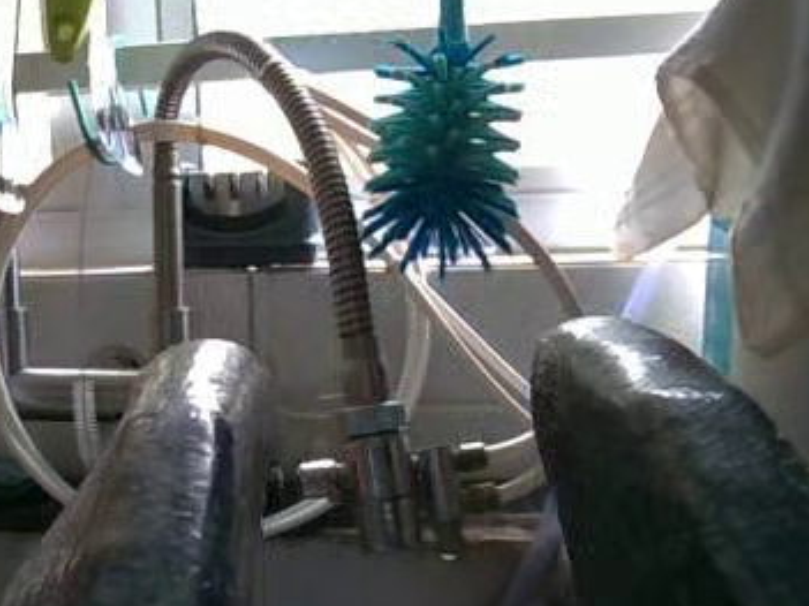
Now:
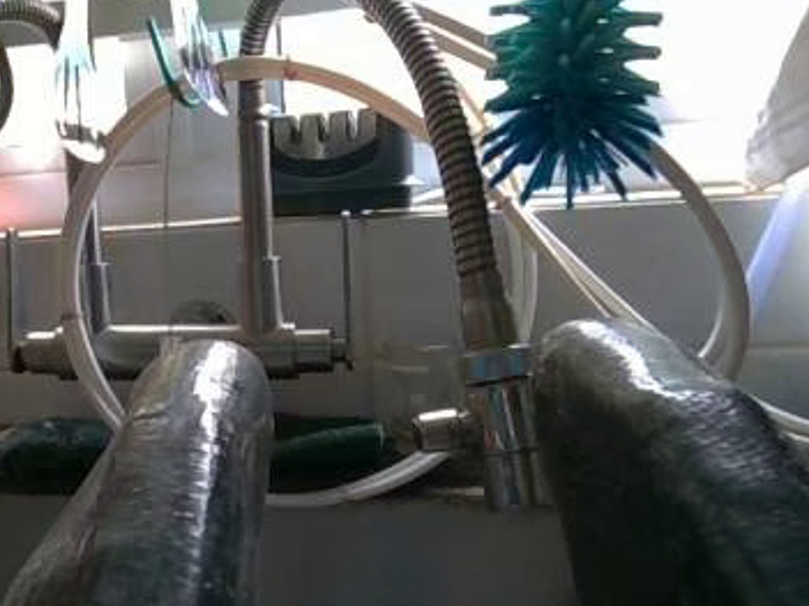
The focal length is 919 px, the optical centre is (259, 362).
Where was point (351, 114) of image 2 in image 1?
[261, 174]
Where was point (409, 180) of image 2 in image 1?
[313, 239]
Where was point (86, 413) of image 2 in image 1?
[0, 451]
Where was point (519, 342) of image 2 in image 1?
[393, 399]
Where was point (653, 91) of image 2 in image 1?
[511, 179]
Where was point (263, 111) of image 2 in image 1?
[178, 170]
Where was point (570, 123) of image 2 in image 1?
[440, 204]
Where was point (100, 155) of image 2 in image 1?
[20, 206]
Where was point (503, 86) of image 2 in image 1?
[382, 168]
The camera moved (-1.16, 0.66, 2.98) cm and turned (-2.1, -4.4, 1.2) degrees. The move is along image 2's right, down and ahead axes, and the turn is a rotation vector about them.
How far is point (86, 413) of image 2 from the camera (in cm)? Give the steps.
Match in image 1: (0, 451)
Lens distortion: small
Without the rotation = (0, 451) rotated by (2.1, 4.4, -1.2) degrees = (77, 420)
Disparity in x = 77 - 86 = -9 px, too small to triangulate
Depth ≈ 54.3 cm
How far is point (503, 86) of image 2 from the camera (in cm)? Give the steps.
Match in image 1: (382, 168)
Lens distortion: small
Without the rotation = (382, 168) rotated by (2.1, 4.4, -1.2) degrees = (452, 126)
Disparity in x = 452 - 503 = -51 px
Pixels from centre = 452 - 259 = 193 px
Depth = (focal length × move right - pixels from centre × move ahead) / disparity = (919 × (-1.16) - 193 × 2.98) / (-51) = (-1066.04 - 575.14) / (-51) = -1641.18 / (-51) = 32.2 cm
